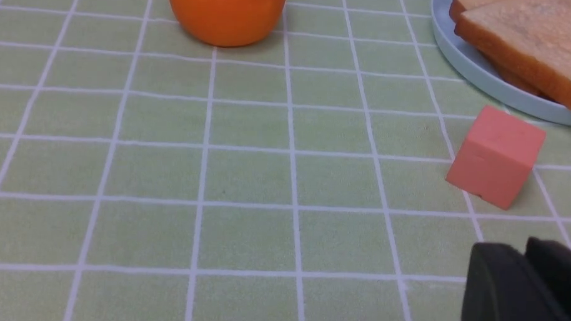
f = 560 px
Question: The spot at pixel (x=469, y=8) closer than 70 centimetres to the lens? (yes/no)
Answer: Yes

Question: Depth check: which is nearer the camera, the spot at pixel (x=12, y=200) or the spot at pixel (x=263, y=82)? Answer in a sentence.
Answer: Comparing the spot at pixel (x=12, y=200) with the spot at pixel (x=263, y=82), the nearer to the camera is the spot at pixel (x=12, y=200).

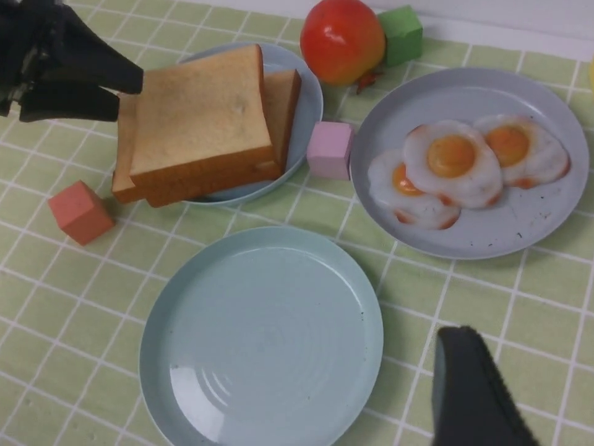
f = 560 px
Question: The spot at pixel (x=130, y=88) closer than 30 centimetres to the lens? (yes/no)
Answer: No

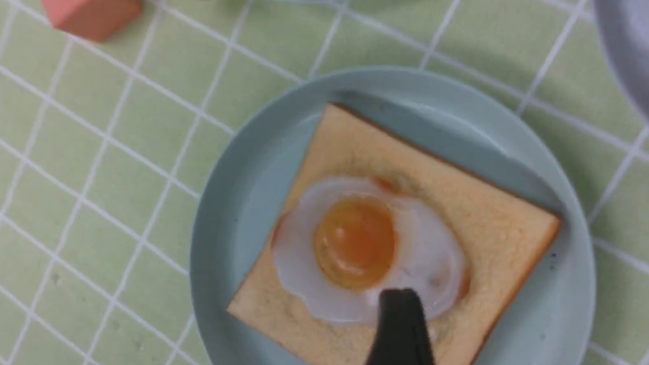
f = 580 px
Question: The spot at pixel (x=355, y=278) closer than 50 centimetres to the lens? (yes/no)
Answer: Yes

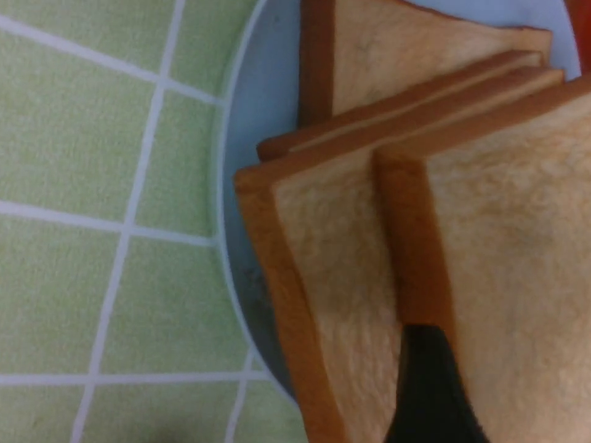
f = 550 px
Question: The spot at pixel (x=537, y=250) closer than 25 centimetres to the lens? (yes/no)
Answer: Yes

